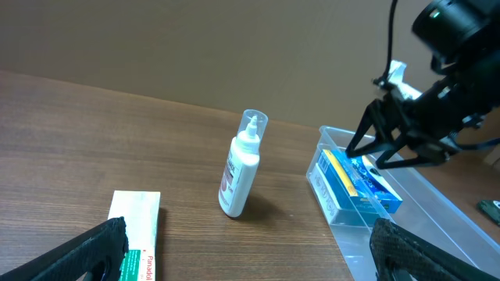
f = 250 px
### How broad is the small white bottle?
3.7 centimetres

